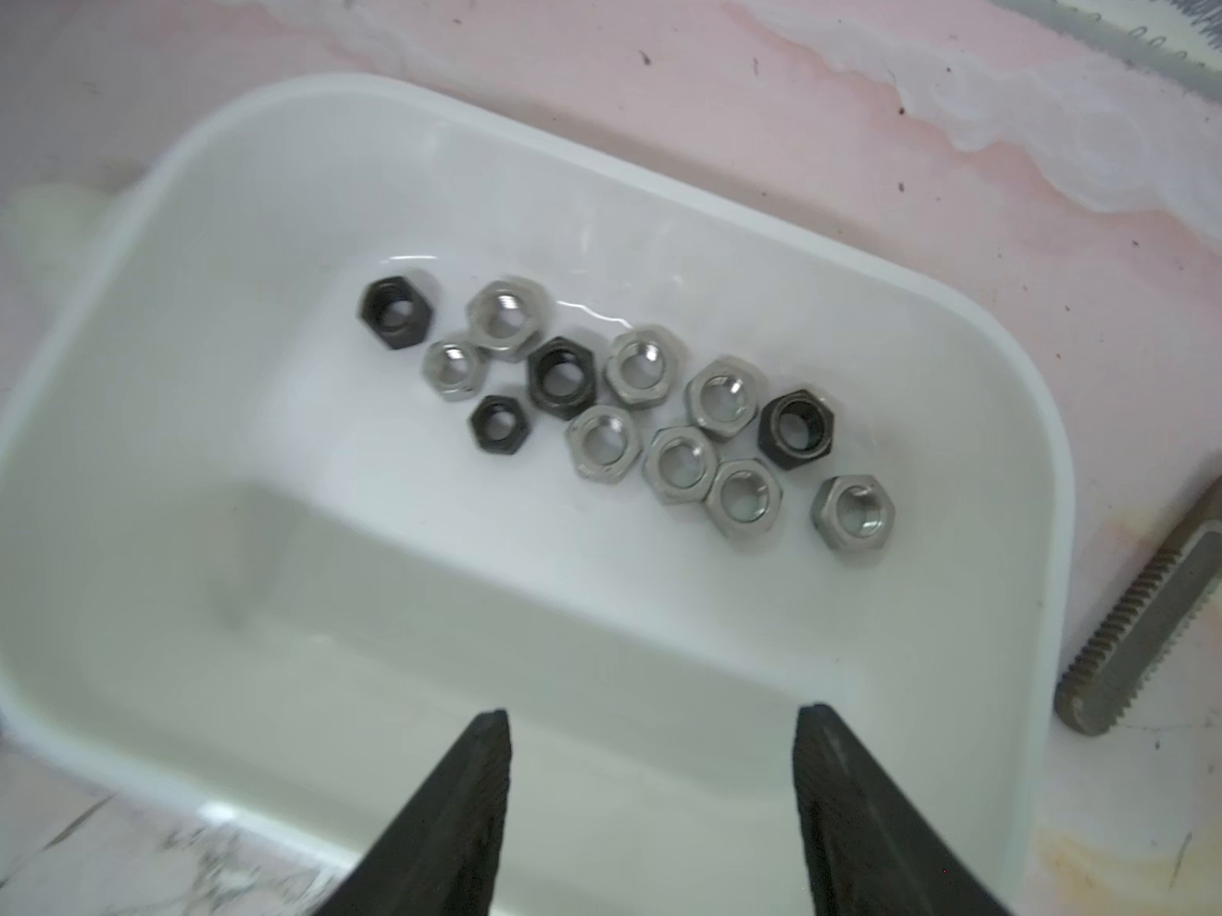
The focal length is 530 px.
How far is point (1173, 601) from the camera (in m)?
0.19
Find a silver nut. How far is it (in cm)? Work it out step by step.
Location: (679, 470)
Opposite edges: (643, 465), (718, 465)
Apparent size = 718 − 643 = 75 px
Real size ≈ 2.7 cm
Distance from the camera = focal length × real size ÷ apparent size = 530 × 2.7 ÷ 75 = 19.1 cm
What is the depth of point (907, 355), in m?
0.16
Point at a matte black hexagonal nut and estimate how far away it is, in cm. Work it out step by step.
Location: (393, 304)
Opposite edges: (375, 333), (418, 290)
Apparent size = √((418 − 375)² + (333 − 290)²) = 61 px
Real size ≈ 2.1 cm
Distance from the camera = focal length × real size ÷ apparent size = 530 × 2.1 ÷ 61 = 18.2 cm
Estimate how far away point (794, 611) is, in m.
0.18
